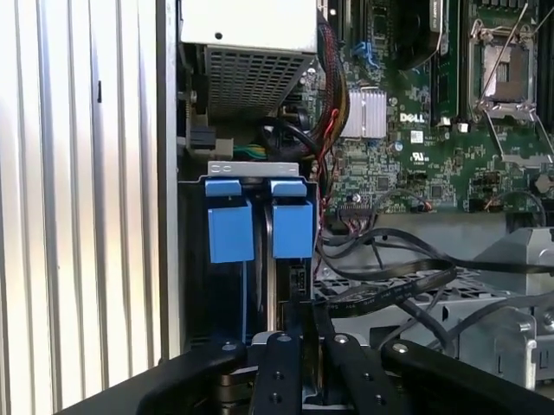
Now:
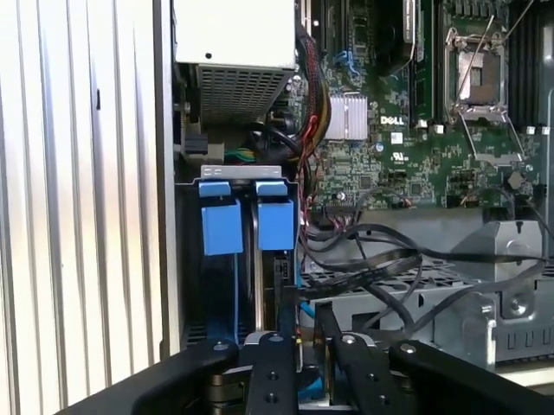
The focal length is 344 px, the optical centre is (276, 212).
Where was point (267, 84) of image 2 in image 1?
[283, 71]
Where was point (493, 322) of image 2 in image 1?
[533, 342]
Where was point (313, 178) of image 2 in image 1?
[330, 178]
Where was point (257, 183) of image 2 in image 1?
[272, 182]
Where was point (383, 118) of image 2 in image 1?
[402, 115]
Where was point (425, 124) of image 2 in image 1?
[448, 122]
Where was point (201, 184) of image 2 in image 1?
[208, 182]
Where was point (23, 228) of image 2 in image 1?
[17, 227]
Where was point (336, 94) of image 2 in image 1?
[353, 89]
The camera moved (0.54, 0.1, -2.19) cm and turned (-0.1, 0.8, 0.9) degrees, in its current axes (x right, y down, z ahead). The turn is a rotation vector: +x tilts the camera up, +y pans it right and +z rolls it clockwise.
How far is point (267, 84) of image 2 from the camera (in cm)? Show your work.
Match in image 1: (283, 71)
Lens distortion: small
With the camera's turn undone = (283, 71) rotated by (0.1, -0.8, -0.9) degrees = (276, 70)
Shift in y = 70 - 84 = -14 px
Pixels from centre = 70 - 212 = -142 px
Depth = (focal length * move down - pixels from centre * move ahead) / shift = (344 * 0.1 - (-142) * (-2.19)) / (-14) = (34.4 - 310.98) / (-14) = -276.58 / (-14) = 19.8 cm
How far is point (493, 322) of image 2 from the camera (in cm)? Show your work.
Match in image 1: (533, 342)
Lens distortion: small
With the camera's turn undone = (533, 342) rotated by (0.1, -0.8, -0.9) degrees = (527, 336)
Shift in x = 527 - 493 = 34 px
Pixels from centre = 527 - 276 = 251 px
Depth = (focal length * move right - pixels from centre * move ahead) / shift = (344 * 0.54 - 251 * (-2.19)) / 34 = (185.76 - (-549.69)) / 34 = 735.45 / 34 = 21.6 cm
